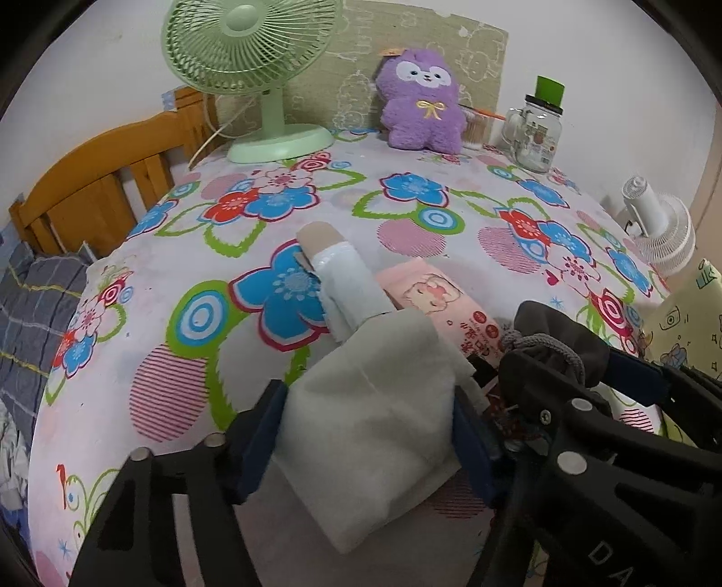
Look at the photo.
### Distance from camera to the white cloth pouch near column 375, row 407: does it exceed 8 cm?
yes

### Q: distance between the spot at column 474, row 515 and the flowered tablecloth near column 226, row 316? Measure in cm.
approx. 16.7 cm

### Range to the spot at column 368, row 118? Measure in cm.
approx. 43.6 cm

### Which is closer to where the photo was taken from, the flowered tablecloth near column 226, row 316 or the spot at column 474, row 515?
the spot at column 474, row 515

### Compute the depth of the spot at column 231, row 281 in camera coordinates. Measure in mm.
approx. 171 mm

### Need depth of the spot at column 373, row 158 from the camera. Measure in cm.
approx. 32.8 cm

